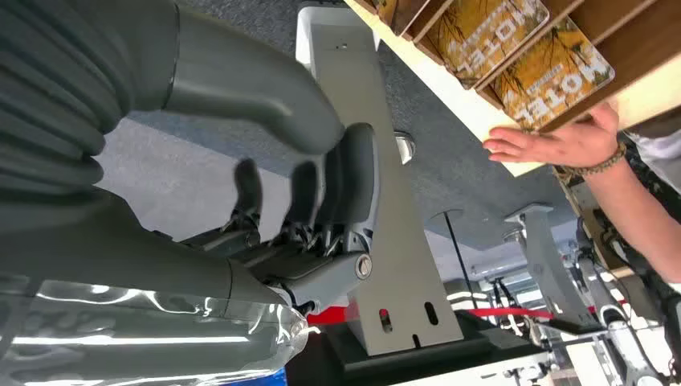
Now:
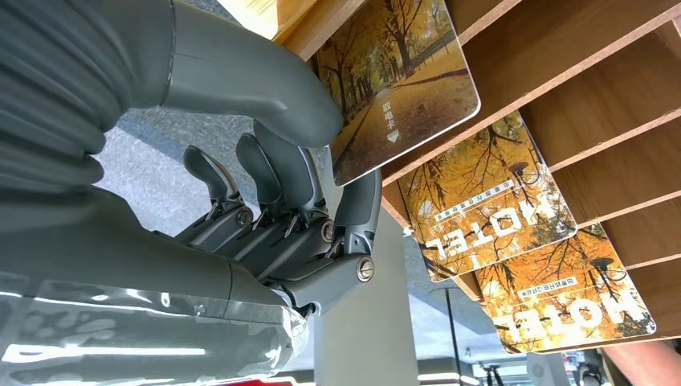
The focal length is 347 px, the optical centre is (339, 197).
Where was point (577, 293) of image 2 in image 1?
[561, 73]
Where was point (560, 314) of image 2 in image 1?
[551, 93]
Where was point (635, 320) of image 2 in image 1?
[602, 75]
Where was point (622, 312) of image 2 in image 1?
[593, 73]
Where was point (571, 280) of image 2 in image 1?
[556, 66]
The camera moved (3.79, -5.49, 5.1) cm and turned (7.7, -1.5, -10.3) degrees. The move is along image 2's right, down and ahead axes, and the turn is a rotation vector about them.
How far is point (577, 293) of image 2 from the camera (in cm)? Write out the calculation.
Match in image 1: (561, 73)
Lens distortion: small
With the camera's turn undone = (561, 73) rotated by (-7.7, 1.5, 10.3) degrees = (581, 163)
Shift in y = 163 - 293 = -130 px
Pixels from centre = 163 - 197 = -34 px
Depth = (focal length * move down - pixels from centre * move ahead) / shift = (347 * (-5.49) - (-34) * 5.1) / (-130) = (-1905.03 - (-173.4)) / (-130) = -1731.63 / (-130) = 13.3 cm
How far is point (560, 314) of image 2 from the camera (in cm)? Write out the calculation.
Match in image 1: (551, 93)
Lens distortion: small
With the camera's turn undone = (551, 93) rotated by (-7.7, 1.5, 10.3) degrees = (570, 180)
Shift in y = 180 - 314 = -134 px
Pixels from centre = 180 - 197 = -17 px
Depth = (focal length * move down - pixels from centre * move ahead) / shift = (347 * (-5.49) - (-17) * 5.1) / (-134) = (-1905.03 - (-86.7)) / (-134) = -1818.33 / (-134) = 13.6 cm
